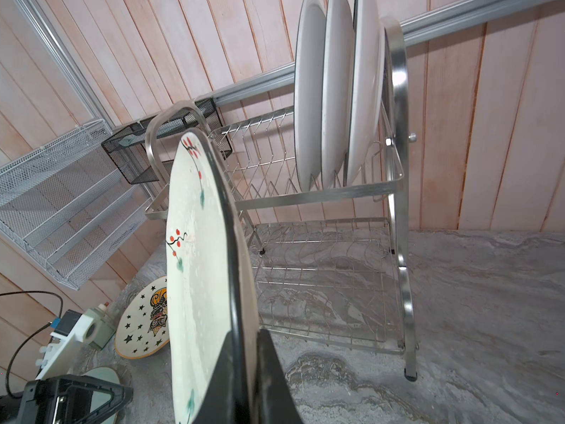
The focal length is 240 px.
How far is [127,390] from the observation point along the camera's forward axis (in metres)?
0.299

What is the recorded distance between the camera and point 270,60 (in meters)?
0.488

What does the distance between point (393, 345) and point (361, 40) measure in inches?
16.53

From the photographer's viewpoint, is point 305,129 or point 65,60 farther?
point 65,60

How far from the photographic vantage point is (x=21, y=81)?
50.6 centimetres

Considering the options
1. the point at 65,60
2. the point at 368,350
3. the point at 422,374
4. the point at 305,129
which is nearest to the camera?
the point at 305,129

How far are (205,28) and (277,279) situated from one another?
1.812 ft

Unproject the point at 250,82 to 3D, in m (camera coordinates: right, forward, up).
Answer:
(-0.069, 0.481, 0.251)

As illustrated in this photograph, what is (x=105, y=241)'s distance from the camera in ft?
2.004

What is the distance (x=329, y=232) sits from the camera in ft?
2.139

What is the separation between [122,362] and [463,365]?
2.147 ft

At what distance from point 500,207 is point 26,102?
1.119m

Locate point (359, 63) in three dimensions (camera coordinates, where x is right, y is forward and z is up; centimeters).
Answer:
(5.7, 19.2, 10.7)

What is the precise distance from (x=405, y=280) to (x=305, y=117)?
0.799ft

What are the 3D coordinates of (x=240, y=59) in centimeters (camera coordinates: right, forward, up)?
(-9.4, 50.3, 31.2)

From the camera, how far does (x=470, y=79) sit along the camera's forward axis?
0.430 meters

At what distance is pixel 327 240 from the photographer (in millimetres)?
629

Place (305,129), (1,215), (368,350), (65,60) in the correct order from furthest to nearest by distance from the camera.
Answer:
1. (65,60)
2. (1,215)
3. (368,350)
4. (305,129)

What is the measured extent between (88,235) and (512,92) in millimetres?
921

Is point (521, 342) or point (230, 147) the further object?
point (230, 147)

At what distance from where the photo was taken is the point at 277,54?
18.87 inches

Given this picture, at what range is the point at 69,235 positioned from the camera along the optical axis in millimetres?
532
